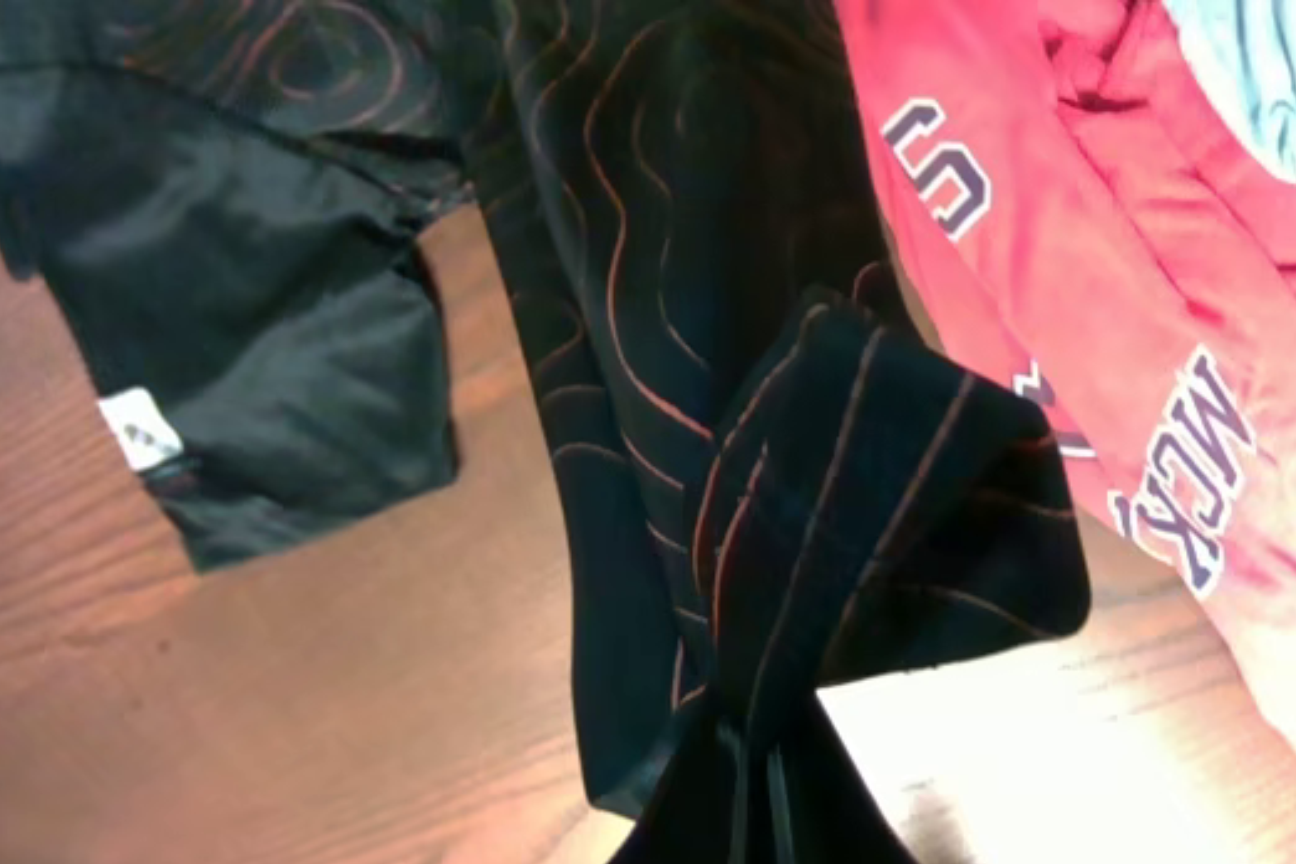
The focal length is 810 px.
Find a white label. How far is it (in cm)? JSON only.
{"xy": [150, 443], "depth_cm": 39.0}
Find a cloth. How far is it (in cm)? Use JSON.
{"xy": [1133, 274], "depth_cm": 31.0}
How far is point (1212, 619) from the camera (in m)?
0.334
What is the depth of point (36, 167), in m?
0.371
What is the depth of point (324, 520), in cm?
38.8
